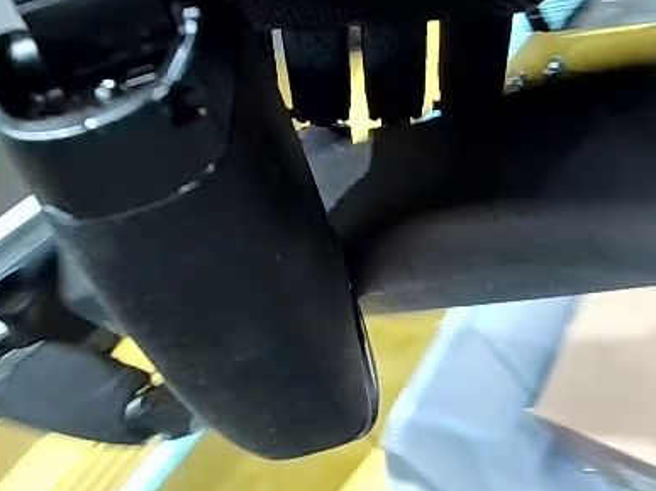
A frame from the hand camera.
[INFO] pixel (x=268, y=9) depth (from camera): 2.4in
[INFO] measured depth of pixel (x=143, y=132): 1.9in
[INFO] camera range to pixel (x=644, y=93): 3.1in
[INFO] depth of pixel (x=339, y=22): 2.6in
[INFO] pixel (x=616, y=261) z-depth: 3.1in
[INFO] camera depth of pixel (x=294, y=187): 2.4in
[INFO] pixel (x=7, y=375) depth from viewpoint: 8.3in
